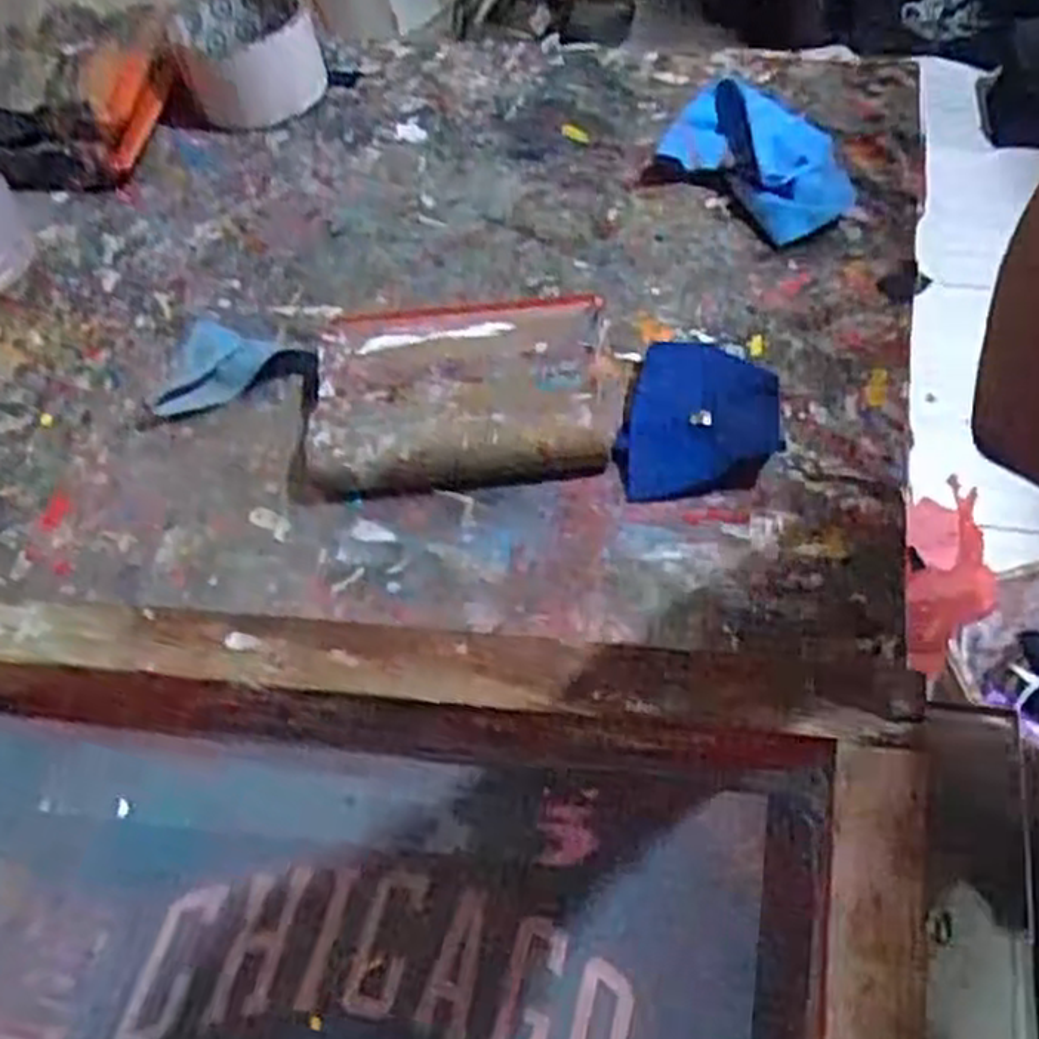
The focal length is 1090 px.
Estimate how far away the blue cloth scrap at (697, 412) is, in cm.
47.7
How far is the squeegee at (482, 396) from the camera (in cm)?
48.7
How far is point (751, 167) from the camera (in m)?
0.548
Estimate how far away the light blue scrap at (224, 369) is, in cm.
51.4
